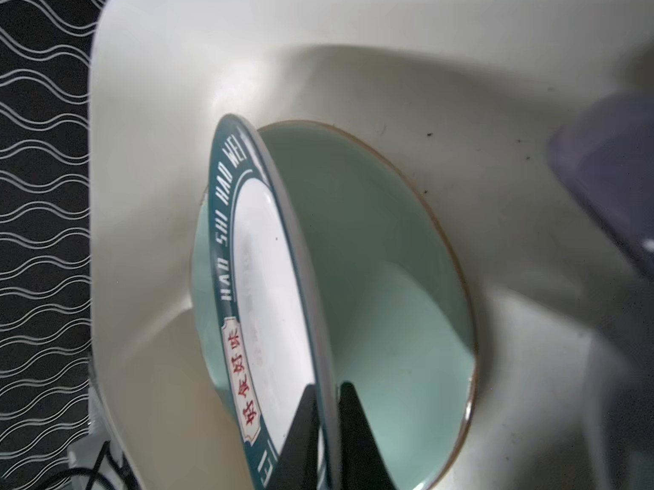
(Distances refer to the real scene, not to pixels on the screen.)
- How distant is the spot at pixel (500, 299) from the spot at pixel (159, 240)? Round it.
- approximately 9 inches
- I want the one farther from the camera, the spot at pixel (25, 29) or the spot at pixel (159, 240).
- the spot at pixel (25, 29)
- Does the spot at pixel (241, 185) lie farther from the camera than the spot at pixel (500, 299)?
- yes
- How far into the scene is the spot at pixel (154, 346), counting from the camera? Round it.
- approximately 10 inches
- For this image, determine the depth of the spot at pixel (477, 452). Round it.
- approximately 5 inches
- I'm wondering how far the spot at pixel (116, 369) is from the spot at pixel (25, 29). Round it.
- approximately 16 inches
